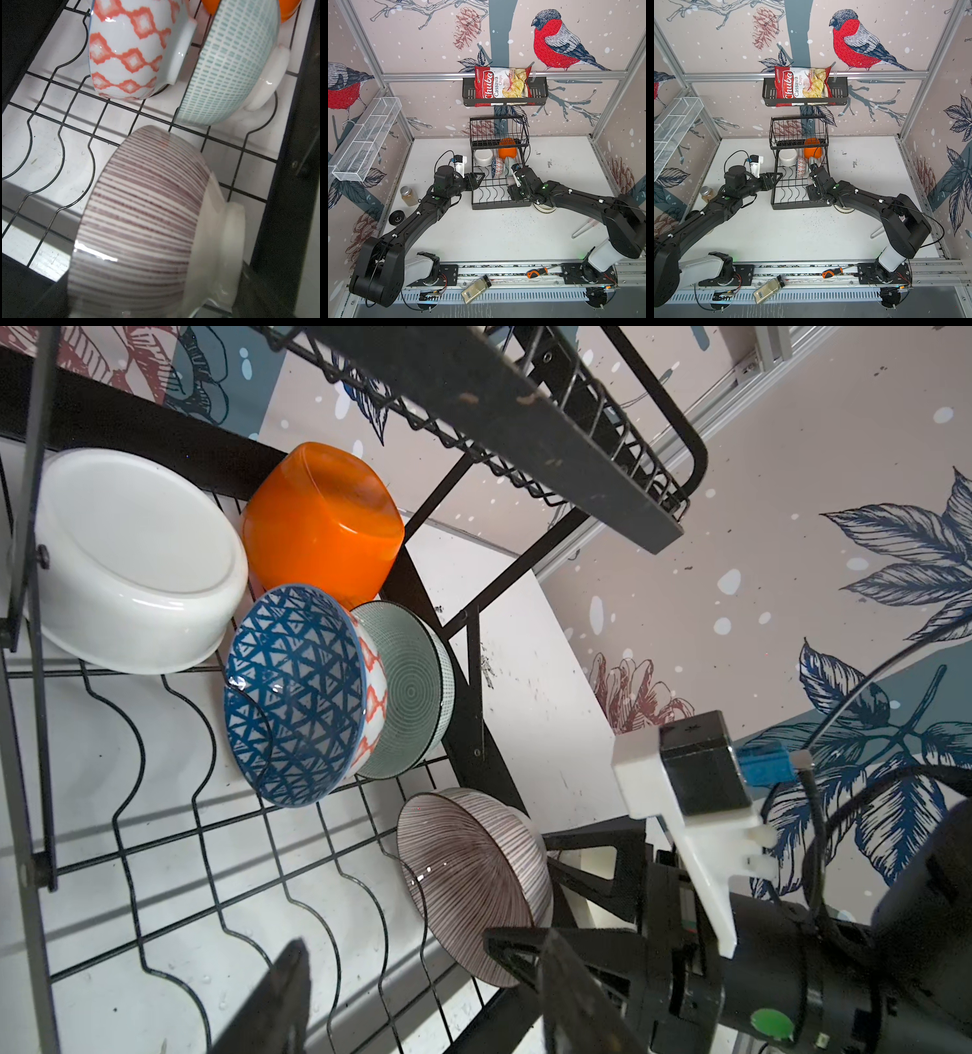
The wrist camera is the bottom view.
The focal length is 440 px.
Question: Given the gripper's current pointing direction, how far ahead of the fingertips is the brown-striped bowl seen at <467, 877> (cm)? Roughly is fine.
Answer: The brown-striped bowl seen at <467, 877>: 16 cm.

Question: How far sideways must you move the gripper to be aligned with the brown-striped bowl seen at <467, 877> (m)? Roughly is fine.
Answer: 0.03 m right, roughly.

